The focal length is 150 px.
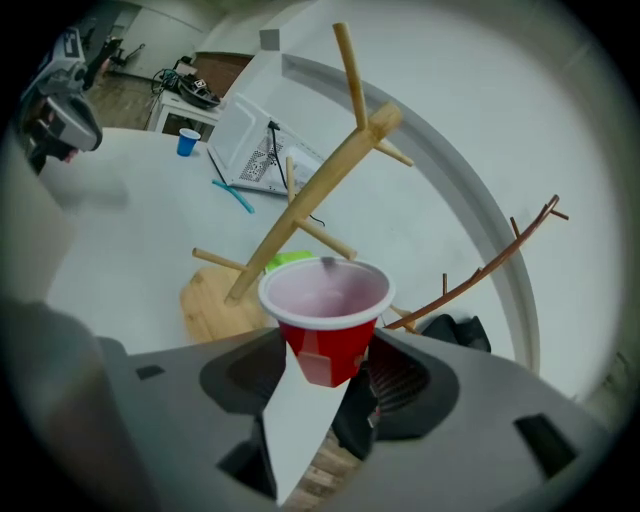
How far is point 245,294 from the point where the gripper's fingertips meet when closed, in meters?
0.22

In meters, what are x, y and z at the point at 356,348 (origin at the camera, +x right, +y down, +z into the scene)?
(0.017, 0.055, 0.077)

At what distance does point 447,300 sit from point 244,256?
0.71 metres

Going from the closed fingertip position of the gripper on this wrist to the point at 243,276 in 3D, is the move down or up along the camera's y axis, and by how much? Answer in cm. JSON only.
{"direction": "up", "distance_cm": 2.1}

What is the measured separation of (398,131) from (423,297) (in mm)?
957

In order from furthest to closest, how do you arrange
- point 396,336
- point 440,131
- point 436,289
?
point 436,289, point 440,131, point 396,336

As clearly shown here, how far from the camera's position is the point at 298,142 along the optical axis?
1.432 ft

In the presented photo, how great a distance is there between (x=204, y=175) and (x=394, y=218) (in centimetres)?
85.7

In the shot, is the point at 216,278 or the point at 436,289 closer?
the point at 216,278

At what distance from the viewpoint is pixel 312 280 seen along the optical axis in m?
0.10

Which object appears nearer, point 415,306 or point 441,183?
point 441,183

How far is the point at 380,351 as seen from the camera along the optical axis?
7.5 cm

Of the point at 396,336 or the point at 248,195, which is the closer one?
the point at 396,336

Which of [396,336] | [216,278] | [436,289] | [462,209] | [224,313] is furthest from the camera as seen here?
[436,289]

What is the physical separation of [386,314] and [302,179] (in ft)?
2.62

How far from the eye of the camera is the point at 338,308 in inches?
4.08

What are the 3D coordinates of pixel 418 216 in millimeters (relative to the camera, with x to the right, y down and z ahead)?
(487, -191, 718)

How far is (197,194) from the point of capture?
1.039 ft

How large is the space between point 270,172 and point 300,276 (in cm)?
50.8

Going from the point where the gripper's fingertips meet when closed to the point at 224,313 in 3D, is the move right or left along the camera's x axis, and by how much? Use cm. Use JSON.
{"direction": "left", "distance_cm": 16.4}

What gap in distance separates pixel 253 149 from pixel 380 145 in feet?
1.34

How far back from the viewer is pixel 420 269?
762 mm

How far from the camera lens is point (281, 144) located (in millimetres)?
402

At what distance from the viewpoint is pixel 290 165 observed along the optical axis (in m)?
0.16

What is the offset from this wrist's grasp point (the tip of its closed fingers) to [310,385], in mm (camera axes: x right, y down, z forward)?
(-25, 210, 134)

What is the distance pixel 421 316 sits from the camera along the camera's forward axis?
544 mm

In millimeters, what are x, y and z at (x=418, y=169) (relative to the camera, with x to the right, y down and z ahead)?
(485, -439, 668)
